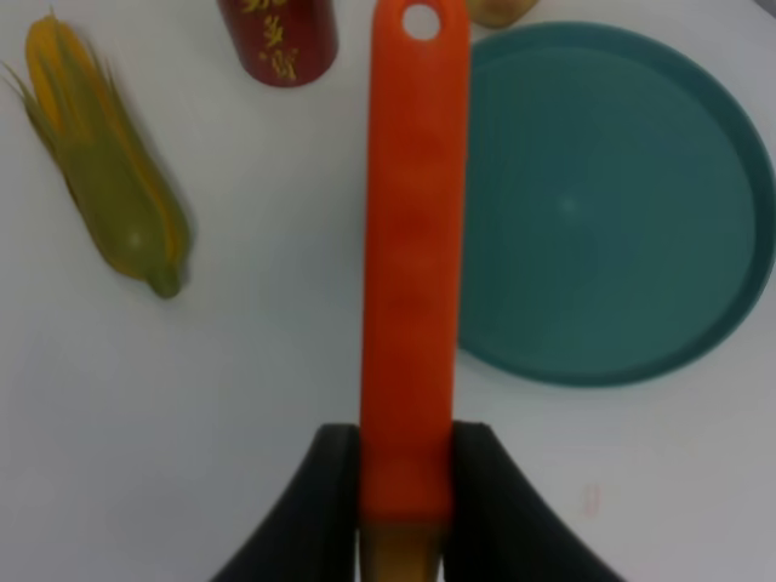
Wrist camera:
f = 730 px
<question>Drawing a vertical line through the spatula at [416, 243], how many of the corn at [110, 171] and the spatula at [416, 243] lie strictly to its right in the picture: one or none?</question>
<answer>none</answer>
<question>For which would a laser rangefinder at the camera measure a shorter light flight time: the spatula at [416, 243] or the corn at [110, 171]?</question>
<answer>the spatula</answer>
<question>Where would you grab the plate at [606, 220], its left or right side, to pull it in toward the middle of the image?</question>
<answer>left</answer>
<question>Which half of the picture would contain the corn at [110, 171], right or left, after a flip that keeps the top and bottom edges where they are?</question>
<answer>right</answer>
